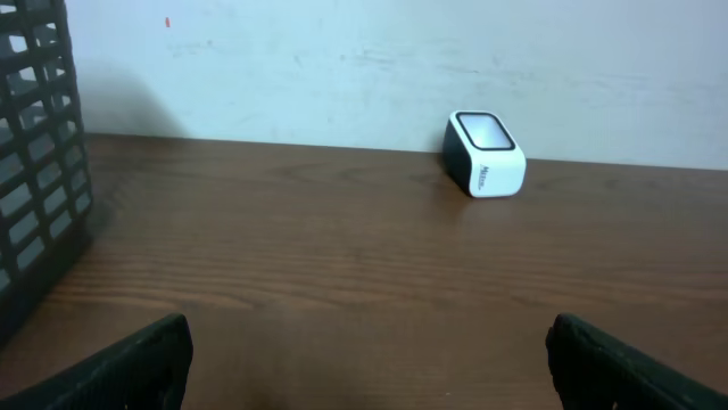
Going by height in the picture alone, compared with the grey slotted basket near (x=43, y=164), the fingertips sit lower.
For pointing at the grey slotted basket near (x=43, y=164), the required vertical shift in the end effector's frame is down.
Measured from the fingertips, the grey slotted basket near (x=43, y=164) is 30.7cm away.
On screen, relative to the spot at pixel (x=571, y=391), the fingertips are higher.
